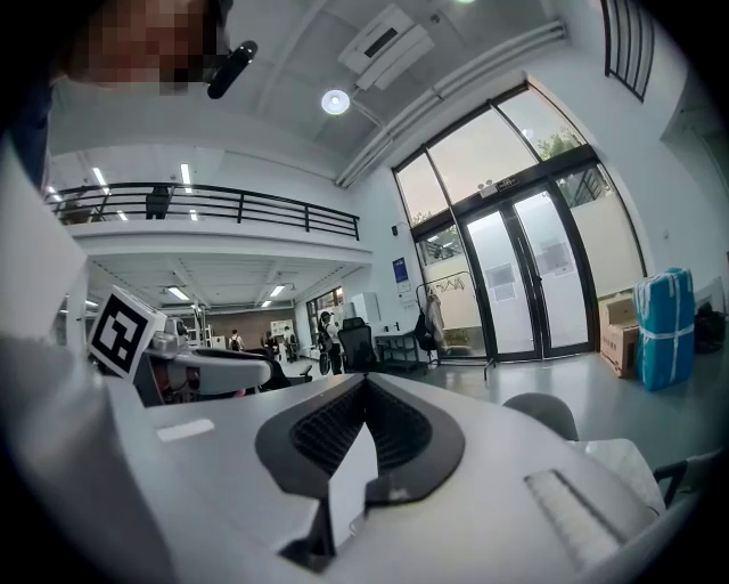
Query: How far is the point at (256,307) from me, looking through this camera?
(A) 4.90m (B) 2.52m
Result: (A)
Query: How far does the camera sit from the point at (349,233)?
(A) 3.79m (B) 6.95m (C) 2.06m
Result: (A)
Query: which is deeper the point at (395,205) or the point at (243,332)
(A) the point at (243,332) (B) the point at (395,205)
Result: (A)
